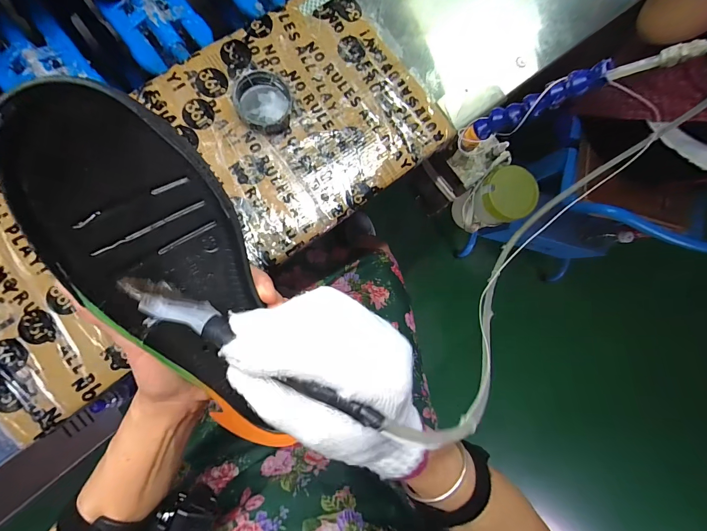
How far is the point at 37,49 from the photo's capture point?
14.62 inches

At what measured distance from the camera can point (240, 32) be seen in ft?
1.241

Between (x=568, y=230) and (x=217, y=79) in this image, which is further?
(x=568, y=230)

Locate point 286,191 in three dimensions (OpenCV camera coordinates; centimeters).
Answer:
(-7.6, -8.4, 37.3)

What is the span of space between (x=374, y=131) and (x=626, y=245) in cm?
86.6

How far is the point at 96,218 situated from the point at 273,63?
29.5 cm

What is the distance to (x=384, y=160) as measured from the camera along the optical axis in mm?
394

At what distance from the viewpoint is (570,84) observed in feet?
1.023

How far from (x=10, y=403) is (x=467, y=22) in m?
0.692

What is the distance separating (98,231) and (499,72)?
0.486m

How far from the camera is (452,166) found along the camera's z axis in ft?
1.550

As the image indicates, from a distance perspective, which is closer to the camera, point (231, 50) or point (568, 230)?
point (231, 50)

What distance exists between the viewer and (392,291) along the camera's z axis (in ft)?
1.835

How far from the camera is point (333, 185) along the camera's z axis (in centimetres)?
38.4

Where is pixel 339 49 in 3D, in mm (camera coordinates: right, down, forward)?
(-17, -259, 396)

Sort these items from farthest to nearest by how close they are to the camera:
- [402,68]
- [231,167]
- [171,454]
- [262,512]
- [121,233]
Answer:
[402,68]
[231,167]
[262,512]
[171,454]
[121,233]

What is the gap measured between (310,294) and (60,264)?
132 mm

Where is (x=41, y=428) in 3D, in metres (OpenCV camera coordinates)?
(-0.307, 0.160, 0.325)

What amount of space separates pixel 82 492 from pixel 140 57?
0.446m

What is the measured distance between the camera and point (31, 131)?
0.139m

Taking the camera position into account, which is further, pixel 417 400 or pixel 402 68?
pixel 417 400

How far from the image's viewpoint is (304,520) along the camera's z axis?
0.969 feet

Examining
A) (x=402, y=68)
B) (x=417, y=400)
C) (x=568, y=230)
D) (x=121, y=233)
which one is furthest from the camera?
(x=568, y=230)
